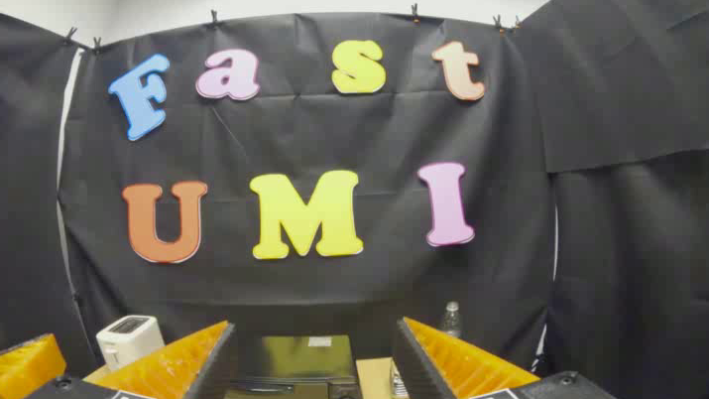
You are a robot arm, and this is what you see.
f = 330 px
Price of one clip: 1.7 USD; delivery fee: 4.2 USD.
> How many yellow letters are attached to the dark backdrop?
Two yellow letters.
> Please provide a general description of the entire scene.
Large colorful letters are mounted on a black fabric backdrop, spelling "Fast" above "UMI". Orange gripper fingers extend into the lower part of the view. Between and around them are a white appliance-like object, a dark box-shaped object and a clear bottle.
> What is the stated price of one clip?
1.7 USD.
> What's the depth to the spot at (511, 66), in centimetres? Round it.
115 cm
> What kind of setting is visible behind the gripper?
The setting is an indoor space with black fabric hung as a backdrop in front of a pale wall.
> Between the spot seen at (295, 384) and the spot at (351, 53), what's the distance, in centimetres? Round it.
117 cm
